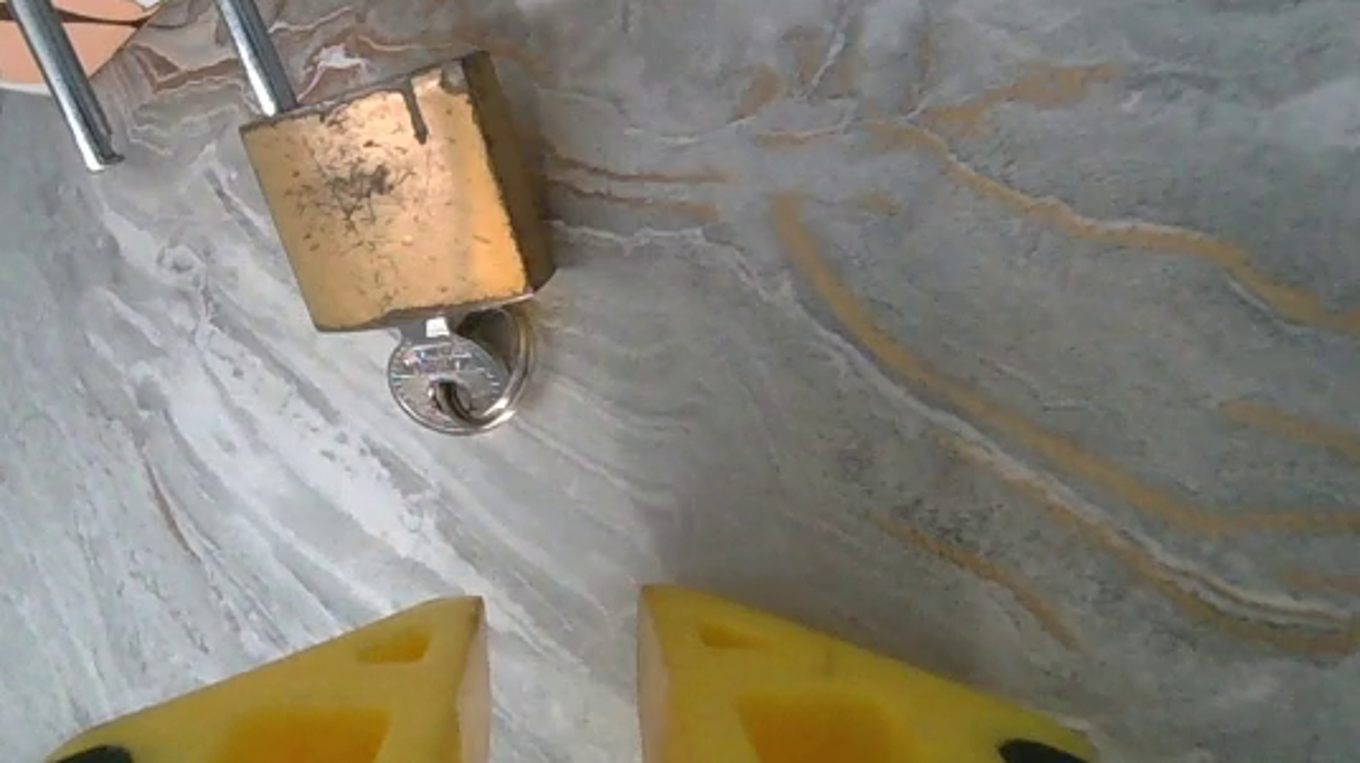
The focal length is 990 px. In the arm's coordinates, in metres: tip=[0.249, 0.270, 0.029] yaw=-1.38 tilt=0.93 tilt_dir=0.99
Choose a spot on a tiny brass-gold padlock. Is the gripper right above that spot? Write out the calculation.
Tiny brass-gold padlock: pixel (397, 188)
Where the gripper would land: (642, 621)
Gap right in the picture: about -0.015 m
Gap up in the picture: about 0.045 m
Picture right, in the arm's axes = (cos(yaw), sin(yaw)) = (cos(-1.38), sin(-1.38)) = (0.190, -0.982)
Picture up, in the arm's axes = (-sin(yaw), cos(yaw)) = (0.982, 0.190)
Move = gap right * picture right + gap up * picture up = -0.015 * (0.190, -0.982) + 0.045 * (0.982, 0.190) = (0.041, 0.023) m
Target = tip + move = (0.249, 0.270) + (0.041, 0.023) = (0.290, 0.293) m
Distance to move = sqrt(0.041^2 + 0.023^2) = 0.047 m
Lined up (within 0.02 m)? 0.047 >= 0.02, so no
